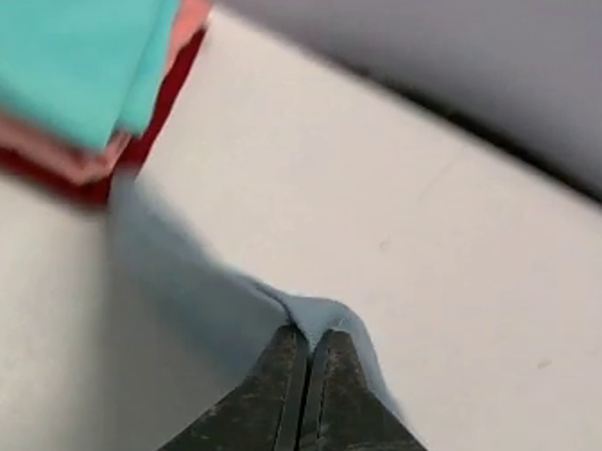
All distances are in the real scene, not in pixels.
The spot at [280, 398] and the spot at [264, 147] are 58.5cm apart.
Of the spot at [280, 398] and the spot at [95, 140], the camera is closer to the spot at [280, 398].
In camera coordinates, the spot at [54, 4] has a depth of 54.1cm.
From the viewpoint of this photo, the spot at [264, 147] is 67.7cm away.
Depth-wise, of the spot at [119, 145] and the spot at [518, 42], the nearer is the spot at [119, 145].
